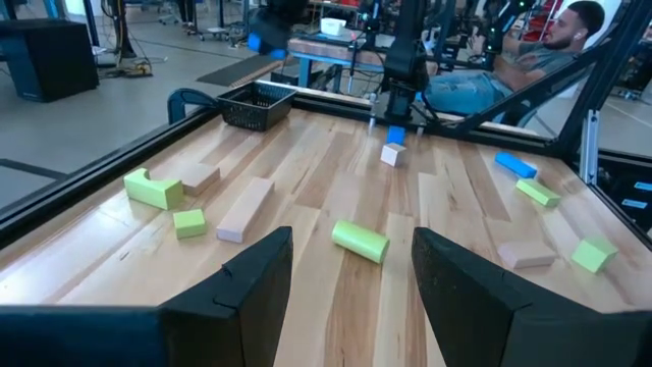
Prompt: distance from camera to the spot at pixel (x=156, y=16)? (Unit: metres)
Response: 5.11

Prompt: How far from the spot at pixel (x=576, y=197) is the spot at pixel (x=157, y=75)? (Unit: metres)
Response: 4.15

Prompt: Work out how far the spot at pixel (x=67, y=166) is from the spot at pixel (x=106, y=56). (Unit: metres)
Response: 2.41

Prompt: Depth to the spot at pixel (x=616, y=259), please. (Unit: metres)
Response: 0.43

Prompt: Which sits further from the lens, the spot at pixel (x=106, y=56) or the spot at pixel (x=67, y=166)?
Response: spot at pixel (x=106, y=56)

Prompt: The spot at pixel (x=88, y=46) — depth? (Unit: metres)
Response: 3.03

Prompt: What's the depth of the spot at pixel (x=576, y=197) in this frame? (Unit: metres)
Response: 0.57

Prompt: In this picture, how far from the camera is the spot at pixel (x=157, y=75)? (Unit: metres)
Response: 3.73

